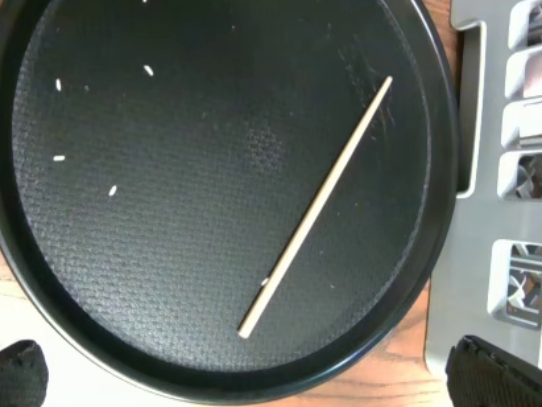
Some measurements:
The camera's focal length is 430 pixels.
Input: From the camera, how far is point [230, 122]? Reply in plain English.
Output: Looking through the camera, point [230, 122] is about 30 centimetres away.
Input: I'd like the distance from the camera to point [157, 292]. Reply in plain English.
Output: The distance between the lens and point [157, 292] is 28 centimetres.
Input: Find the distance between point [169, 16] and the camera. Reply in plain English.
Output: Relative to the camera, point [169, 16] sits at a depth of 28 centimetres.
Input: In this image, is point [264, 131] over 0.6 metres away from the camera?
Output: no
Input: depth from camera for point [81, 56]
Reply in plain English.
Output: Point [81, 56] appears at a camera distance of 26 centimetres.
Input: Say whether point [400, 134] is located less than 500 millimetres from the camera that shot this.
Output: yes
